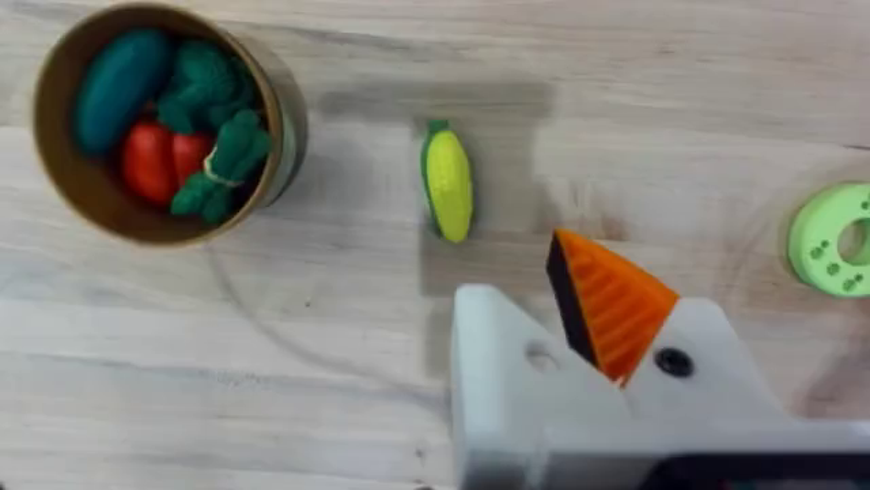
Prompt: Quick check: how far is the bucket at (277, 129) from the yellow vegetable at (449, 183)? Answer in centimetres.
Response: 12.3 cm.

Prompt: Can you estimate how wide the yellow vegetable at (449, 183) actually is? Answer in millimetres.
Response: 36 mm.

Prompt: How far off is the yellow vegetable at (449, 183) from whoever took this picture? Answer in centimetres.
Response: 35.9 cm.

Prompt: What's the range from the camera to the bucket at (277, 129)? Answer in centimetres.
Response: 30.2 cm.

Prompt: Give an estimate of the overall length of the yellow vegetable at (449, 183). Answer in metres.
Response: 0.090 m.

